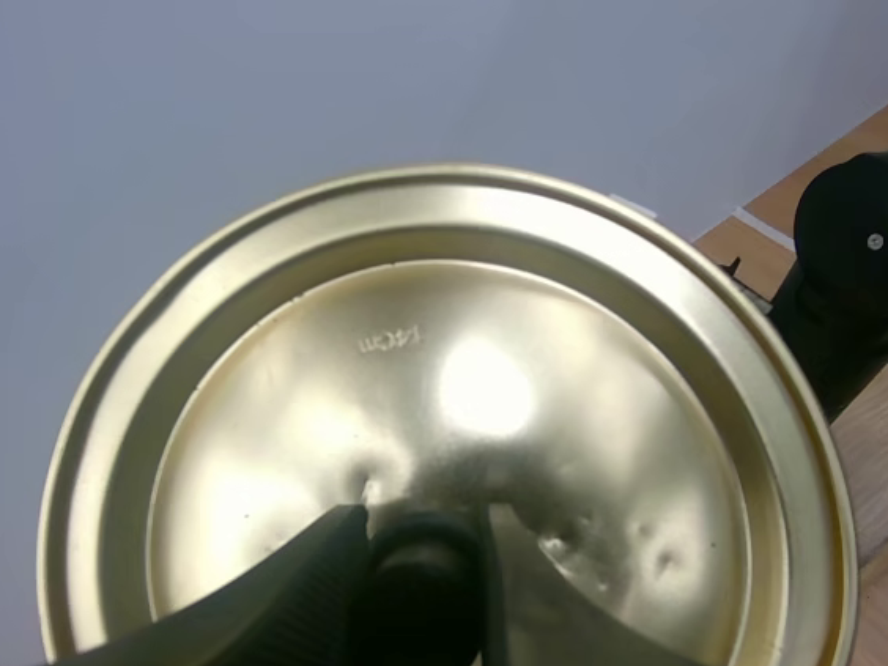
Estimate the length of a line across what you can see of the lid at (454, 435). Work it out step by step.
Real span ≈ 15.7 cm
Edge pixels: (81, 388), (842, 484)
Span in pixels = √((842 - 81)² + (484 - 388)²) = 767 px
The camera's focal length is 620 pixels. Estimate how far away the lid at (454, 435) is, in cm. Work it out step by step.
Distance from the camera = focal length × real span / span in pixels = 620 × 15.7 / 767 = 12.7 cm
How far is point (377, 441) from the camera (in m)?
0.135
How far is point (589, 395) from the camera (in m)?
0.135
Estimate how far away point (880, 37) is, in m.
0.560
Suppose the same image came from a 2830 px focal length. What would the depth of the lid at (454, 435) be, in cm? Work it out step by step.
Distance from the camera = focal length × real span / span in pixels = 2830 × 15.7 / 767 = 57.9 cm
